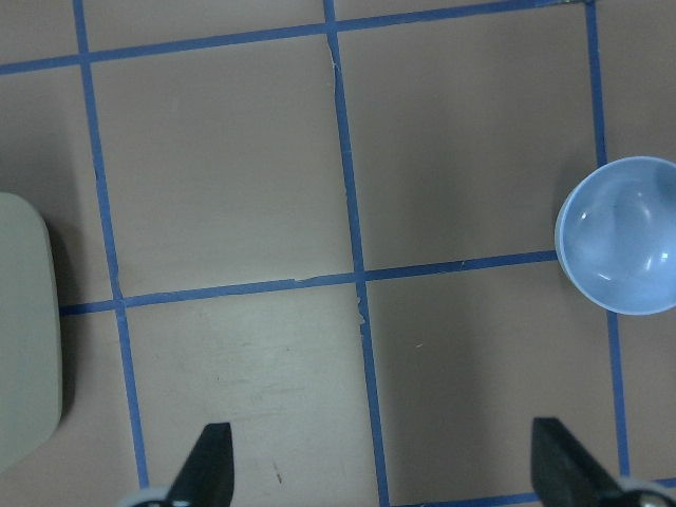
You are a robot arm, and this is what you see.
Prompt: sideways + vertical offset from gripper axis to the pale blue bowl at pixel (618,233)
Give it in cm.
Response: right 24.9 centimetres; up 4.3 centimetres

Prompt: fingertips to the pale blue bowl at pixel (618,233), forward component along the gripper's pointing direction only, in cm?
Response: approx. 31.4 centimetres

